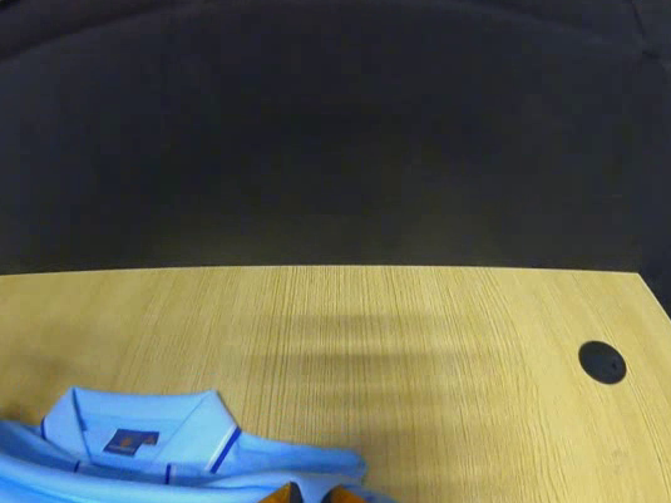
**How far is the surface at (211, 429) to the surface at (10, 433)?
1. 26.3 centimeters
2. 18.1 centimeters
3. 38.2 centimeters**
2

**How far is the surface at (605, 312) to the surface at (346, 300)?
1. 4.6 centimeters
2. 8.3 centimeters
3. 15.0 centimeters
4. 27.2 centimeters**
4

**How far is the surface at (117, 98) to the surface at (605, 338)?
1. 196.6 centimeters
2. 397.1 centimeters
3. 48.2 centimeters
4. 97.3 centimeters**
3

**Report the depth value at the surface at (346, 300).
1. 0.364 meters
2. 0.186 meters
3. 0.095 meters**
1

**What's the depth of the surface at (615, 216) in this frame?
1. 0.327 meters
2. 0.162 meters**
1

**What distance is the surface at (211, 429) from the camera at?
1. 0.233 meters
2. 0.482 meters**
1

